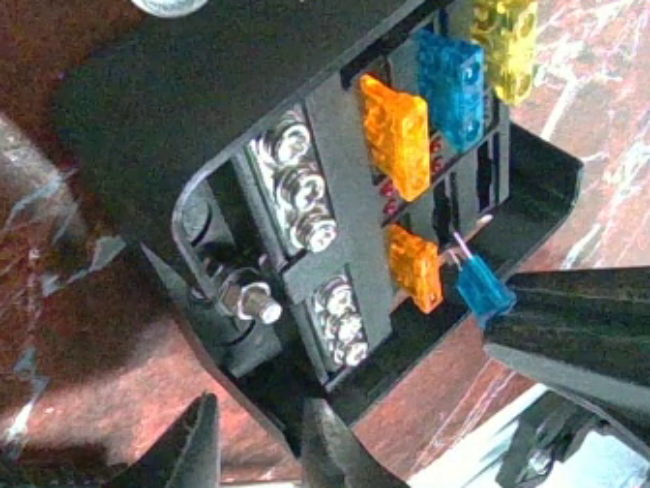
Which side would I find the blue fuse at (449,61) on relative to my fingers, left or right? Right.
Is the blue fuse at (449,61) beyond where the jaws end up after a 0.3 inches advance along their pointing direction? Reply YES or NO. YES.
